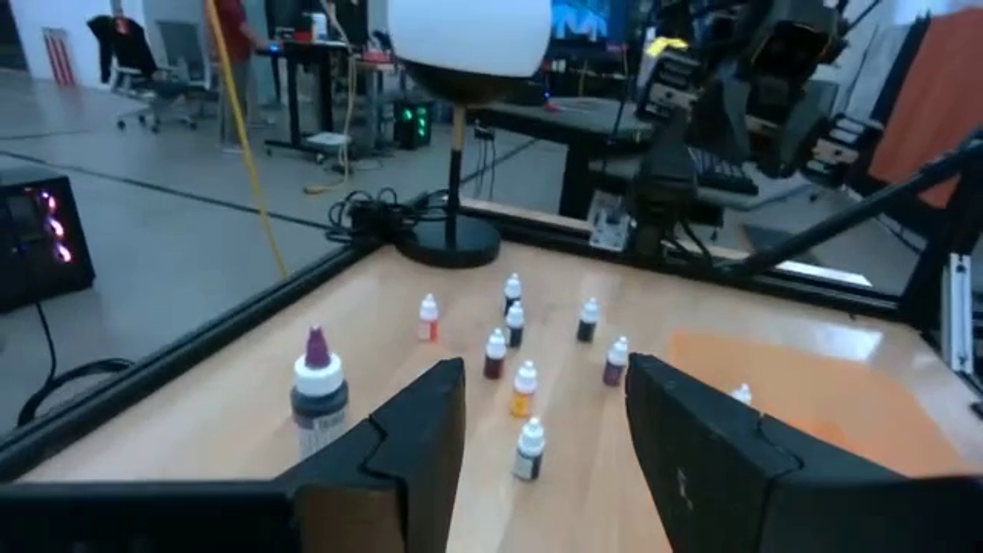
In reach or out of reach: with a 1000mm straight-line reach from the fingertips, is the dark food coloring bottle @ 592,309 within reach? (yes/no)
Yes
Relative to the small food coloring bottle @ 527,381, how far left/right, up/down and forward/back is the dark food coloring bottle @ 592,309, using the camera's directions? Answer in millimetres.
right: 76, then up: 53, then forward: 118
